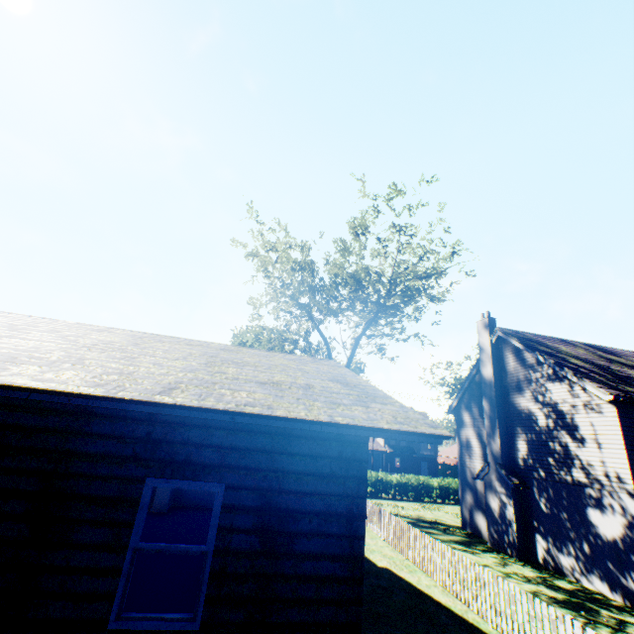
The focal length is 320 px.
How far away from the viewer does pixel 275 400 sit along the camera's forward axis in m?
4.22

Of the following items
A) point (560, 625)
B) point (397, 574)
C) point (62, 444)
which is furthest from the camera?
point (397, 574)

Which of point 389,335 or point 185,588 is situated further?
point 389,335

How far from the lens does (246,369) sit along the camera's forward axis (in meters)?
6.17

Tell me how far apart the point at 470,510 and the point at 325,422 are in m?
20.4

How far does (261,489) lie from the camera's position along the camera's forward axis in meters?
4.49

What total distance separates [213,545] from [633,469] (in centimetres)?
1506

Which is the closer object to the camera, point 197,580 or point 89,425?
point 89,425

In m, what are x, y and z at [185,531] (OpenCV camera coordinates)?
(-4.31, 7.05, 10.41)

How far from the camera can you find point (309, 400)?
178 inches

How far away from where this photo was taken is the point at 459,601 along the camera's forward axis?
32.2ft

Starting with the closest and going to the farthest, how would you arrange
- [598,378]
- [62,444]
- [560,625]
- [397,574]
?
[62,444]
[560,625]
[397,574]
[598,378]

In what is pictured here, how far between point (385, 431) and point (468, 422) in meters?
19.4

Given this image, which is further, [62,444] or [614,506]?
[614,506]

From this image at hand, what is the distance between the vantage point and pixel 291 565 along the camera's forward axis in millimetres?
4273

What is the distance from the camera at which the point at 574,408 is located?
13805 mm

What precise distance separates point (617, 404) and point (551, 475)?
14.3 ft

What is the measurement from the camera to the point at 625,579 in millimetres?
11070

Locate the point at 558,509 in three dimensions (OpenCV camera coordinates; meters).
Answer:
(10.47, 8.36, 13.76)

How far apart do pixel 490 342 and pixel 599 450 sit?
7.34m

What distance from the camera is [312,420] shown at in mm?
3678

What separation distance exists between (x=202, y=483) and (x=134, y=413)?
1380 millimetres

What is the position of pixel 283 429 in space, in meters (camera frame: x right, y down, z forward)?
(-0.50, 1.71, 4.82)
